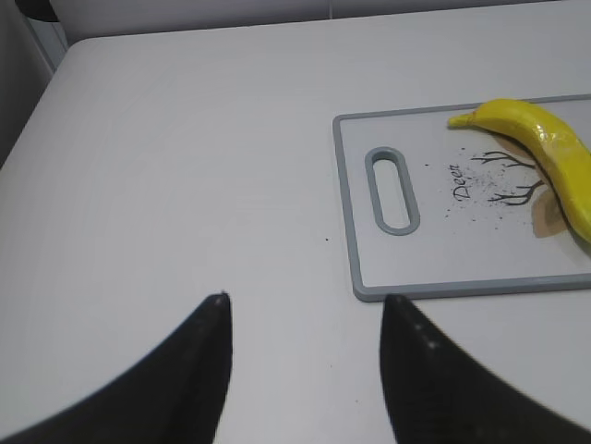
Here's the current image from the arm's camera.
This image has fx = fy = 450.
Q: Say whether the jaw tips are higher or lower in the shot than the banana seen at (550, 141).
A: Lower.
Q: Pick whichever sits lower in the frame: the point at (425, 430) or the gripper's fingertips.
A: The point at (425, 430).
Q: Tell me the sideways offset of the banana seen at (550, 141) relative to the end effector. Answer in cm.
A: 22.6 cm right.
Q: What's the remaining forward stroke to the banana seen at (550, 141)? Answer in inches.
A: 12.3 in.
